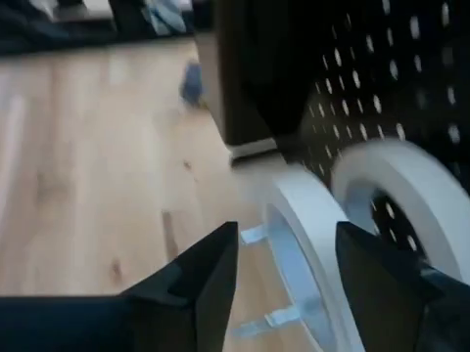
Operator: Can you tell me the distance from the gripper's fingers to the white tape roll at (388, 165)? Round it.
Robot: I estimate 7 cm.
